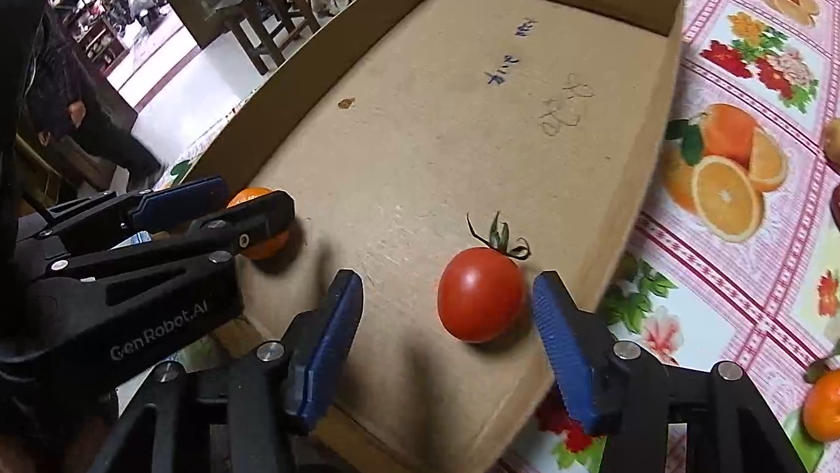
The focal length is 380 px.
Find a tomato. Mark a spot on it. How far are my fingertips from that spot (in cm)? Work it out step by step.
Where the fingertips would meet: at (448, 284), depth ~ 12.9 cm
Tomato: at (481, 285), depth ~ 12.1 cm
Forward = object depth - fingertip depth = 12.1 - 12.9 = -0.8 cm
Right of the fingertips ~ 1.1 cm
Down from the fingertips ~ -0.2 cm
Total distance = sqrt(forward**2 + right**2 + down**2) = sqrt((-0.8)**2 + 1.1**2 + (-0.2)**2) = 1.4 cm
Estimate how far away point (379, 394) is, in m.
0.135
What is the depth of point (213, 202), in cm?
16.6
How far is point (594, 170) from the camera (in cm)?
17.1
